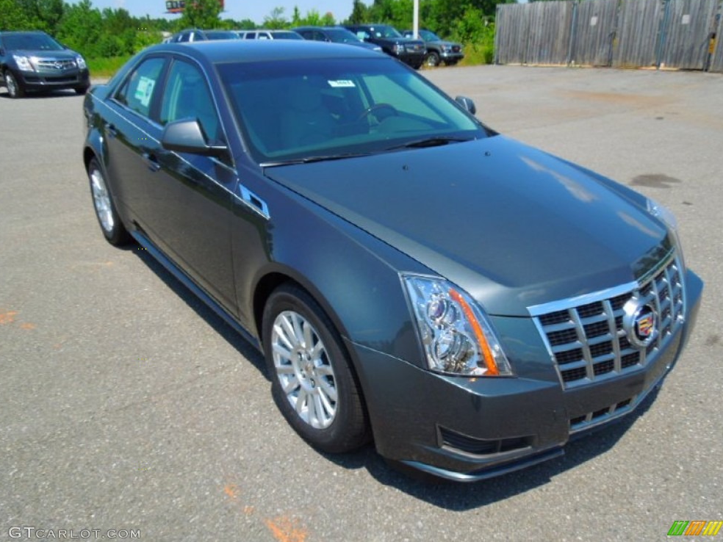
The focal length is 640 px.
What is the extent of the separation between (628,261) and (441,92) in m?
2.24

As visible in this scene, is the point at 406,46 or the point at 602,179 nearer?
the point at 602,179

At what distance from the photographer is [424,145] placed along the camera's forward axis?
3.53 m

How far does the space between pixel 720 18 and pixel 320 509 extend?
23554 millimetres

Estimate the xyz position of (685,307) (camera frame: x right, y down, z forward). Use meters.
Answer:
(1.43, 0.16, 2.79)

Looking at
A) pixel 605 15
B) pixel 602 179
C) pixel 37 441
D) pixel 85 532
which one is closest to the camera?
pixel 85 532

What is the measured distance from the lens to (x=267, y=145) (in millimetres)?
3212

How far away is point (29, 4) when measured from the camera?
2297 inches

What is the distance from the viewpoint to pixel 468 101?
4611 millimetres

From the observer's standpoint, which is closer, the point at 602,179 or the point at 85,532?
the point at 85,532

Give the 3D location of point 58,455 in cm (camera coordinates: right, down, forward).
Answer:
(-135, 82, 285)

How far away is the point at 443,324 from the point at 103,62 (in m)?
37.1

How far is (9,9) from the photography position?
48944 mm

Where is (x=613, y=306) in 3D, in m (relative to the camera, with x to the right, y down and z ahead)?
(0.94, 0.13, 2.36)

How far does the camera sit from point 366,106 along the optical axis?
3.78 m

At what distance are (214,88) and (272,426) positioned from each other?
6.00 ft

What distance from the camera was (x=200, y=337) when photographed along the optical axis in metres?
3.89

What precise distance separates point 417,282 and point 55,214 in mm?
5290

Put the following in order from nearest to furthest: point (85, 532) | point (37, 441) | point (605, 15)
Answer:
point (85, 532)
point (37, 441)
point (605, 15)

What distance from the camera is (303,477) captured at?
8.83ft

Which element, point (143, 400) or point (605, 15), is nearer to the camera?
point (143, 400)

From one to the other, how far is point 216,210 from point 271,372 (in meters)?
0.89

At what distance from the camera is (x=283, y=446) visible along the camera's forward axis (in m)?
2.89
